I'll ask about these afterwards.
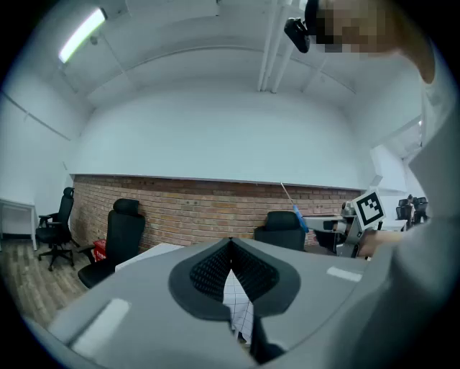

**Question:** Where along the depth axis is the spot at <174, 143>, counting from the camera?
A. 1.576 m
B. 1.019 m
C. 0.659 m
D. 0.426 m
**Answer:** B

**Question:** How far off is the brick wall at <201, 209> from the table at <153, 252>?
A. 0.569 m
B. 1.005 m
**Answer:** A

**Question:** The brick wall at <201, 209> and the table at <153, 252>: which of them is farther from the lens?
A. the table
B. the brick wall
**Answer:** B

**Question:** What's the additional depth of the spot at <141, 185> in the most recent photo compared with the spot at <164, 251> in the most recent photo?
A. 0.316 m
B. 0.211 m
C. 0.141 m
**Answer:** A

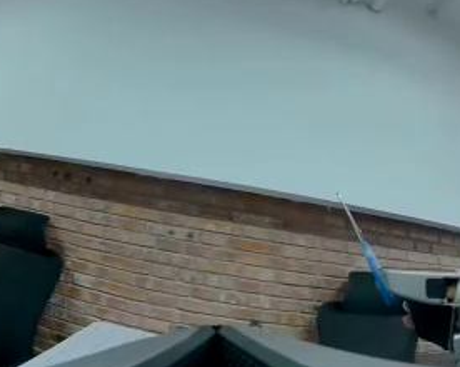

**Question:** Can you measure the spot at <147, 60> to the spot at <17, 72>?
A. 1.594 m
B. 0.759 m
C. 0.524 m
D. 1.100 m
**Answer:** B

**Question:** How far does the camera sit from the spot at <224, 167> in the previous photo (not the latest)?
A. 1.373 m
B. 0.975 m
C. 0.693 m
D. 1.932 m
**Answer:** B

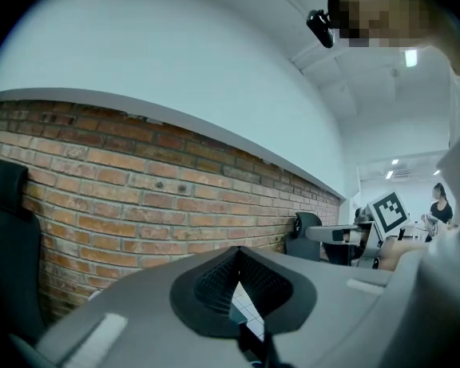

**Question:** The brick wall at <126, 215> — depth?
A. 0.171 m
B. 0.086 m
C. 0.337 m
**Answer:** C

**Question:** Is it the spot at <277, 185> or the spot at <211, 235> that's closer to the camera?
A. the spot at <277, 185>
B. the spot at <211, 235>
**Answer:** B

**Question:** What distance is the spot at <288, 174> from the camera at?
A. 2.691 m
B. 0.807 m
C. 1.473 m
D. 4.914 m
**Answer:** B

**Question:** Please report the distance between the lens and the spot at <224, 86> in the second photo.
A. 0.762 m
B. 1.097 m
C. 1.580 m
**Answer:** B

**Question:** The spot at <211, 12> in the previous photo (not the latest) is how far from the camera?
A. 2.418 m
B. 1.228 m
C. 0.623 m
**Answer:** B

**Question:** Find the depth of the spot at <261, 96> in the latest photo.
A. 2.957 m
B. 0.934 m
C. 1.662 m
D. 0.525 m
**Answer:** D

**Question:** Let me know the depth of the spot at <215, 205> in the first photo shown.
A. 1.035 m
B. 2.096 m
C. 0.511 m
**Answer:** A

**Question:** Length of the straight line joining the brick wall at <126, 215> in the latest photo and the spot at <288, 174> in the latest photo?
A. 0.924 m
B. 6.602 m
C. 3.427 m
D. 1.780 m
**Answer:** A

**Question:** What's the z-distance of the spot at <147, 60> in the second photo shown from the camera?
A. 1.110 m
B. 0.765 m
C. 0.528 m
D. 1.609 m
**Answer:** A

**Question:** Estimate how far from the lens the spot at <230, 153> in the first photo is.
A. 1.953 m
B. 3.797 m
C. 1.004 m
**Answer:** C

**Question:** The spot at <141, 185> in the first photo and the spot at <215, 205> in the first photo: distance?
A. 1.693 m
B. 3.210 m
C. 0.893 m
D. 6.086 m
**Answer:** C

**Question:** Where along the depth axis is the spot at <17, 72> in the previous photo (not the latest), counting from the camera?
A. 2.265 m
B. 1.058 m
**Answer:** B

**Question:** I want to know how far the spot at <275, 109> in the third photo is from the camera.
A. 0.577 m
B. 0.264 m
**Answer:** A

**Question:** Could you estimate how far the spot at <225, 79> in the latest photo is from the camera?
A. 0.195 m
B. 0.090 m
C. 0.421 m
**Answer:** C

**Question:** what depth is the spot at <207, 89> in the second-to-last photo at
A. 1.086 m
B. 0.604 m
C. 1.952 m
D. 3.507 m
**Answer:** A

